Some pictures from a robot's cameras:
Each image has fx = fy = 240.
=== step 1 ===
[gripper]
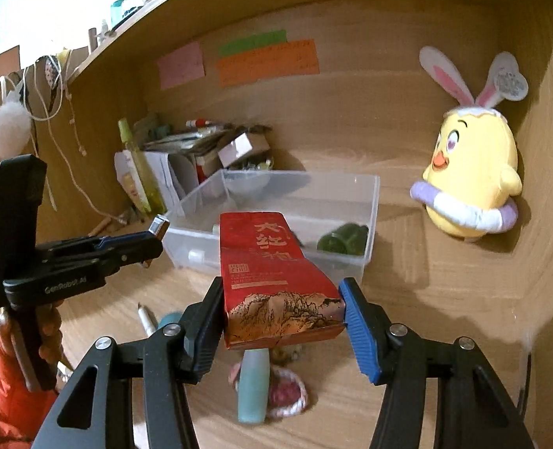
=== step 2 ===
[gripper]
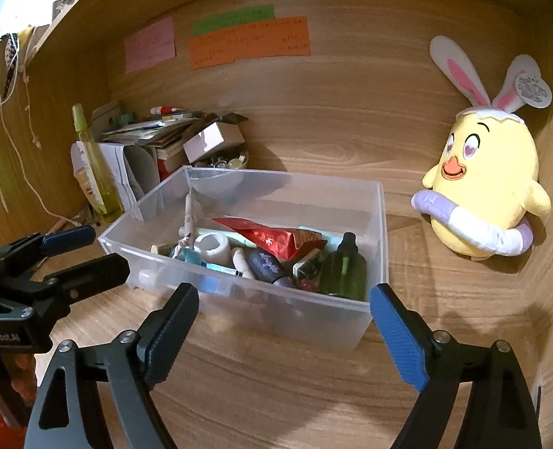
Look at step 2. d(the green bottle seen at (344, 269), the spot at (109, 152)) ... 36.9 centimetres.
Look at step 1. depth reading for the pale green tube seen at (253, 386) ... 16.4 centimetres.
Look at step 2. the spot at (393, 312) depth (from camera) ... 8.1 centimetres.
